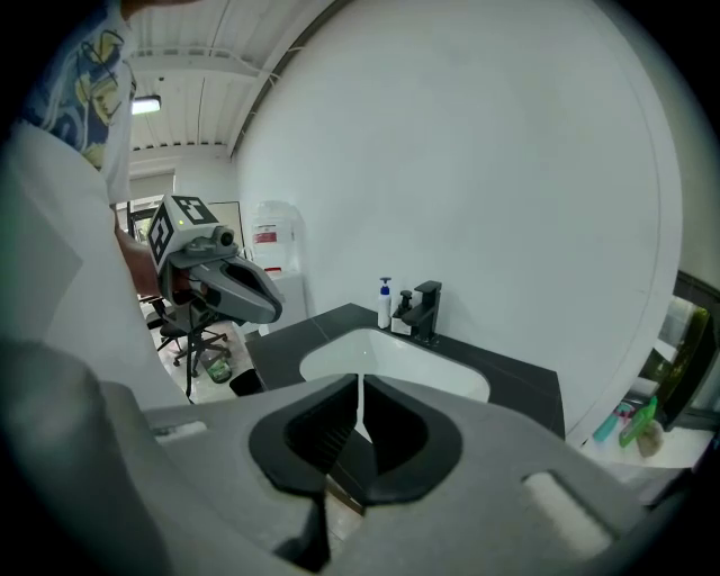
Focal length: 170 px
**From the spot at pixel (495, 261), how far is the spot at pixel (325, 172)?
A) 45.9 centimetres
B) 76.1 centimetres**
B)

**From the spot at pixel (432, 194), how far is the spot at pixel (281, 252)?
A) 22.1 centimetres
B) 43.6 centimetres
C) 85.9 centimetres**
C)

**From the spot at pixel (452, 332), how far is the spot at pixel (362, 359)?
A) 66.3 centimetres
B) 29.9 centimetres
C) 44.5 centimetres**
B)

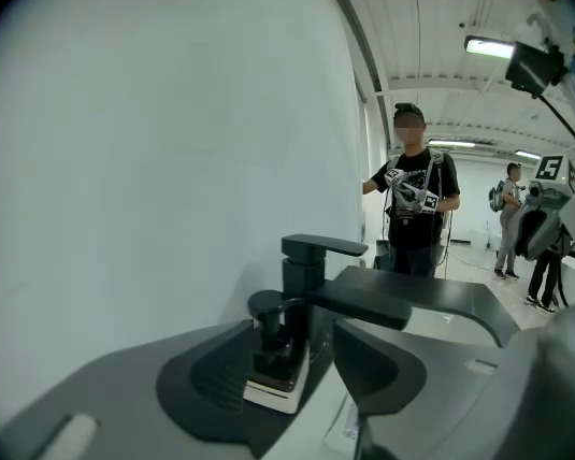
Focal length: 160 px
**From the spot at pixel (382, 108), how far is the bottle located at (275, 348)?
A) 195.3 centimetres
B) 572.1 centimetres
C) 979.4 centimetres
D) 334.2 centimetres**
D)

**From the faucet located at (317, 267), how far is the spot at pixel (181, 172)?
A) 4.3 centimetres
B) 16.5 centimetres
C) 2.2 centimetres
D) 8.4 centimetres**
B)

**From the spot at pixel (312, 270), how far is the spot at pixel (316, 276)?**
1.2 centimetres.

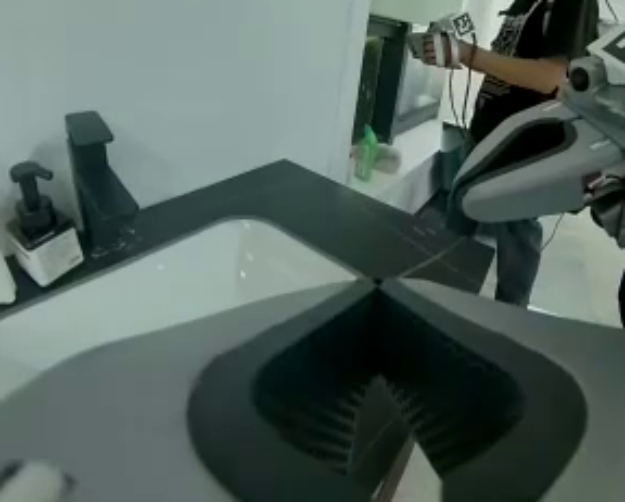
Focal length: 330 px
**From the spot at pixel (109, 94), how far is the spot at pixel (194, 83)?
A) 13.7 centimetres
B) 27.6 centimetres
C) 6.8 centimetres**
A)

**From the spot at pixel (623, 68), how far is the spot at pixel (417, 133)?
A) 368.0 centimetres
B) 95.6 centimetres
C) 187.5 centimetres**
C)

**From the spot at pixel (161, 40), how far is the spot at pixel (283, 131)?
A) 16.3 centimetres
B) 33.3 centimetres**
B)

